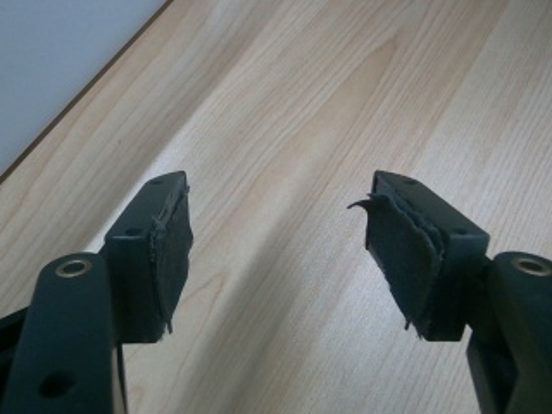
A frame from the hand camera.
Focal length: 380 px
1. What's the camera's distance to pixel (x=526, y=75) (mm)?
192 mm.
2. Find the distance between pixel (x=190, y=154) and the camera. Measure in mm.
157 mm.
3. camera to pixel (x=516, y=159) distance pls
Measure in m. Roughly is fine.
0.18 m.
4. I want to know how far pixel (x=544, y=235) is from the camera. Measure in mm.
164 mm.
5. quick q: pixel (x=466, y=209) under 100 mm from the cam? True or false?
False.
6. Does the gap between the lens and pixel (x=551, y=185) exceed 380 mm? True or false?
False.
